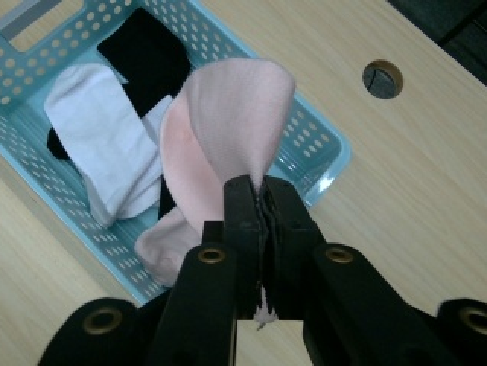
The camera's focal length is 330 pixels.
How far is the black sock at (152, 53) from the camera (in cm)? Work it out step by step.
Real span ≈ 7.2 cm
Opposite edges: (122, 74), (176, 37)
Apparent span = √((176 − 122)² + (74 − 37)²) = 65 px
Distance = focal length × real span / apparent span = 330 × 7.2 / 65 = 36.6 cm
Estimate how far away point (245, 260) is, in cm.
8.0
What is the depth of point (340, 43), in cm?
38.9
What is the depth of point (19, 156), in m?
0.274
